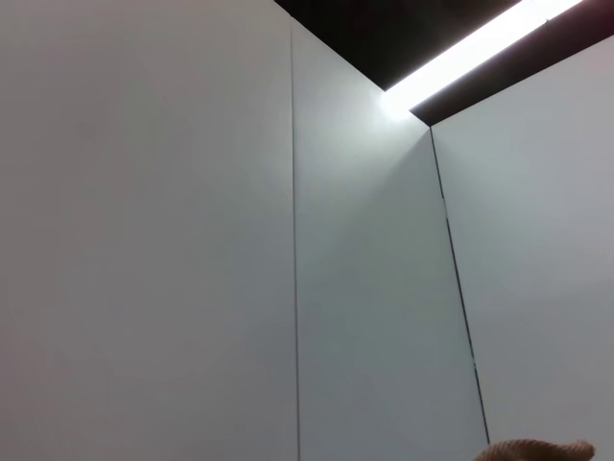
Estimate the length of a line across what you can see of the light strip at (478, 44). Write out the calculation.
Physical span ≈ 16.0 cm
Edges: (472, 33), (487, 59)
Apparent span = √((487 − 472)² + (59 − 33)²) = 30 px
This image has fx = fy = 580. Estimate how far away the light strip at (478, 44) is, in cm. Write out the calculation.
Distance from the camera = focal length × physical span ÷ apparent span = 580 × 16.0 ÷ 30 = 309.3 cm
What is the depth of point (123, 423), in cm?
49.4
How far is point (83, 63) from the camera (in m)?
0.61
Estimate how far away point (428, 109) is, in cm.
365.1
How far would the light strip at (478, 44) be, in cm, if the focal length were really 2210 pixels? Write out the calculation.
Distance from the camera = focal length × physical span ÷ apparent span = 2210 × 16.0 ÷ 30 = 1178.7 cm
